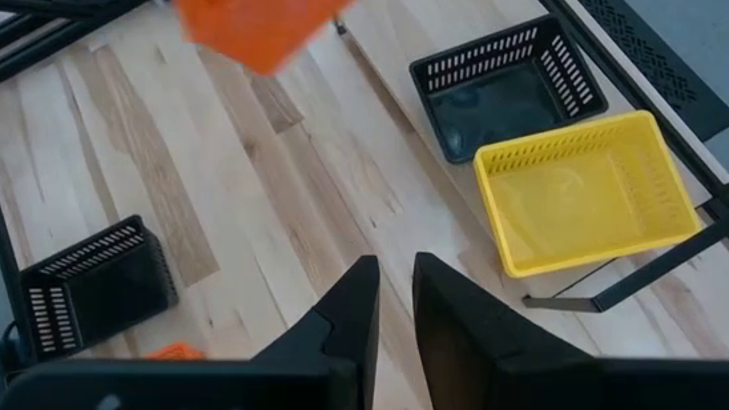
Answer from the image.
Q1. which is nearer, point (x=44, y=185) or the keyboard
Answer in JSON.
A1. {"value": null}

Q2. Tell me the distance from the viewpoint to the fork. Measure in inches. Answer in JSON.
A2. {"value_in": null}

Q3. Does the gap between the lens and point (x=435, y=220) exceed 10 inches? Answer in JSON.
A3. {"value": true}

